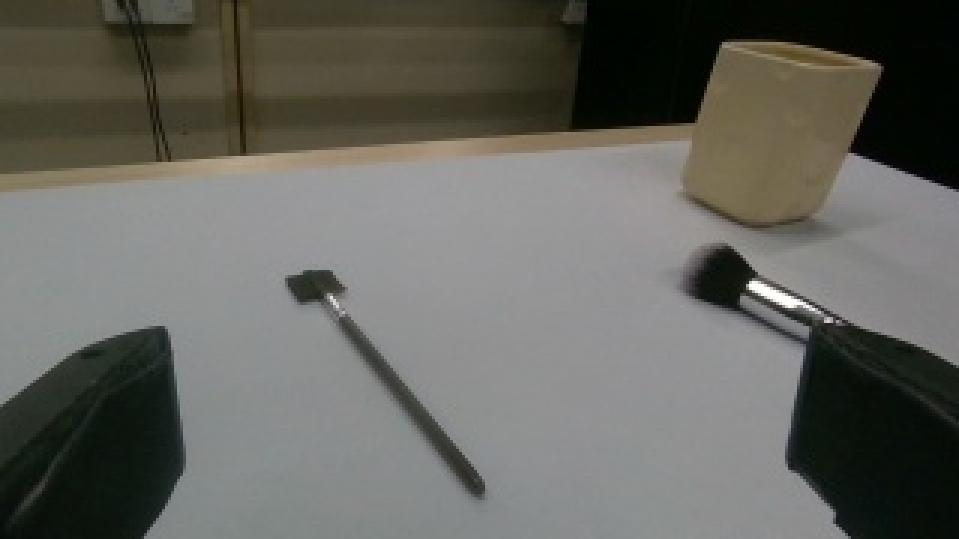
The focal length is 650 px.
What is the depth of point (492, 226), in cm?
41.6
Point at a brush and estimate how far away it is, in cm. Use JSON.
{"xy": [726, 282], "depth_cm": 34.6}
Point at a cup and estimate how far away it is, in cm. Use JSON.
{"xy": [786, 91], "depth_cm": 40.3}
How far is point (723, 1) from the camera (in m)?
1.140
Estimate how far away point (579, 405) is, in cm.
27.2
